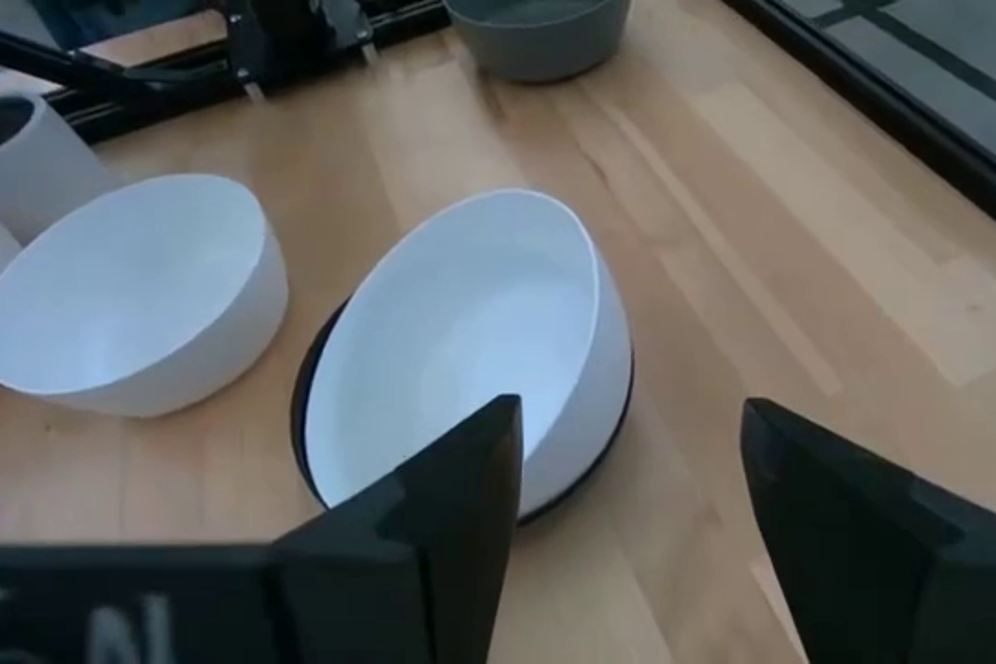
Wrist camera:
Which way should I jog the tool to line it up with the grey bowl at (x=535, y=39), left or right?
left
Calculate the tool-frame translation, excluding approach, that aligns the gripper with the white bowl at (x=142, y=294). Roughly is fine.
31 cm left, then 6 cm down
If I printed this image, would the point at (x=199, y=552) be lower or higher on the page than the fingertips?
lower
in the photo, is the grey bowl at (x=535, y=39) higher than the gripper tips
yes
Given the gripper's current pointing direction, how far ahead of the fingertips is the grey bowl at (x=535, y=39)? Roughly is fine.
40 cm
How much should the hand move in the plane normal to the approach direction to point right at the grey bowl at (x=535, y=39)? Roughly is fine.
5 cm left, then 11 cm up
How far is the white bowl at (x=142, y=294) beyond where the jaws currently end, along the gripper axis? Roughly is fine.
28 cm
